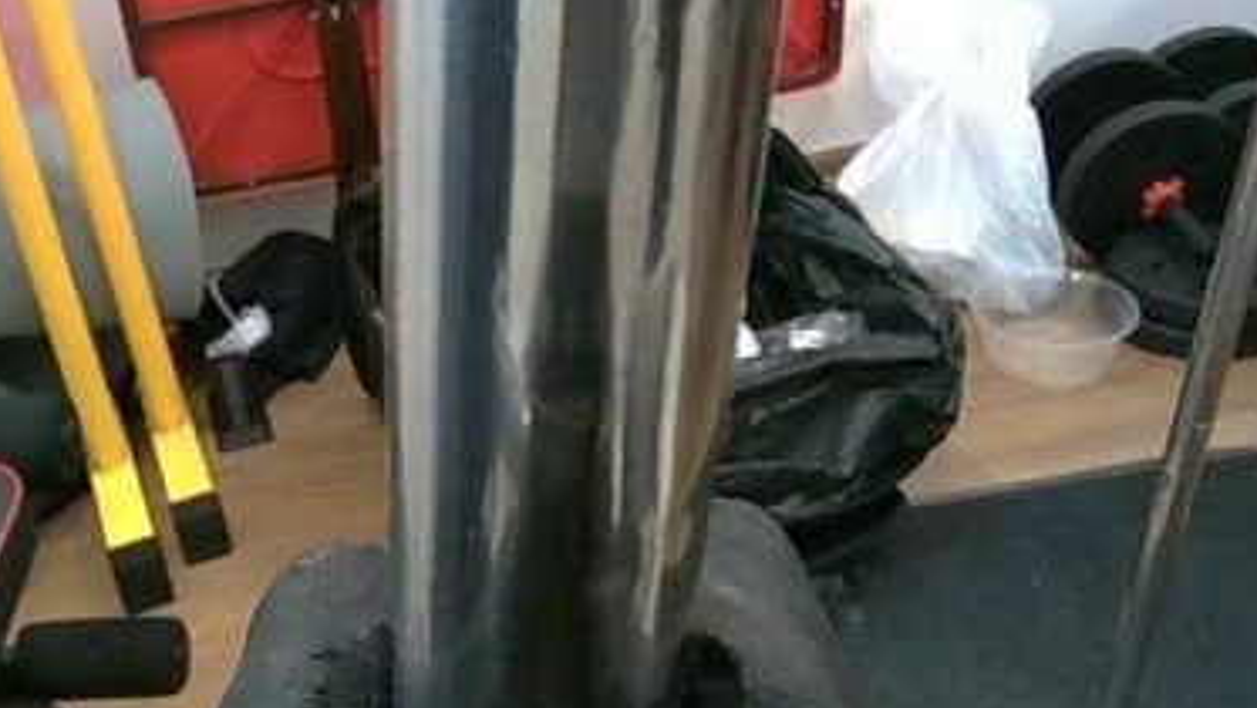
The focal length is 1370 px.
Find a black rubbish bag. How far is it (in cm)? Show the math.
Position in the image: (850, 392)
Edge pixels: (817, 559), (871, 229)
Span in the image = √((871 − 817)² + (559 − 229)²) = 334 px
Actual span ≈ 30.9 cm
Distance = focal length × actual span ÷ span in the image = 1370 × 30.9 ÷ 334 = 126.7 cm
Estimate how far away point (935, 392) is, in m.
1.166
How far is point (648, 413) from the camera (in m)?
0.063
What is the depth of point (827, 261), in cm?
126.9
